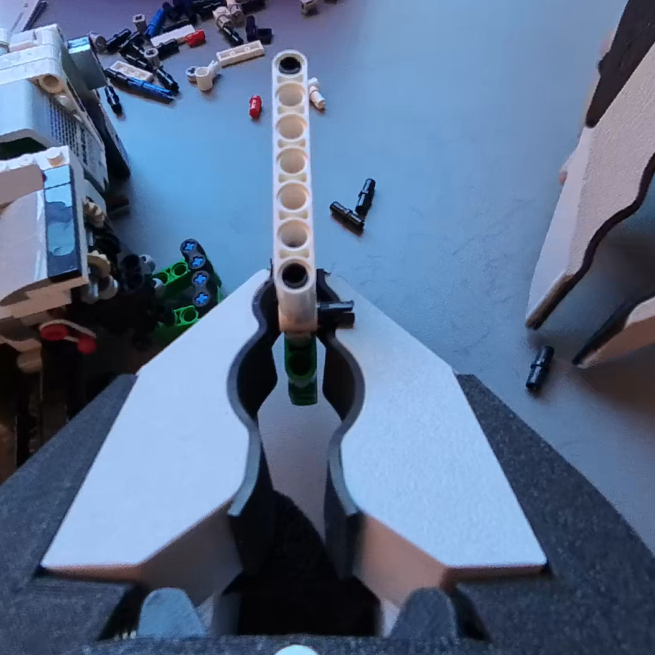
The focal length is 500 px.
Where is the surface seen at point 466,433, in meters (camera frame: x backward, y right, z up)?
(-0.085, 0.023, -0.018)

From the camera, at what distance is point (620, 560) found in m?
0.067

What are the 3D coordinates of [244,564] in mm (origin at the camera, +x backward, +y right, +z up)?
(-73, -13, -35)

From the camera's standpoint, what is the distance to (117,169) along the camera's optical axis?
0.726 ft

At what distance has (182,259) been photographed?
203 mm

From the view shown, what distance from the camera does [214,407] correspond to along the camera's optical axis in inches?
3.45

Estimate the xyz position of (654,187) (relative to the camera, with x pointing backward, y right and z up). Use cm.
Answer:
(-21.3, 13.3, 5.7)

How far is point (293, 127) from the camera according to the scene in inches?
3.93

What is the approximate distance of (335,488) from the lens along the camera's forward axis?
74mm

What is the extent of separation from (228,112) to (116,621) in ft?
0.763

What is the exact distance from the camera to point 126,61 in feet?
0.863

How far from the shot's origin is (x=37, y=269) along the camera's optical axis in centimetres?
12.8

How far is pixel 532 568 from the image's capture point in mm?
65
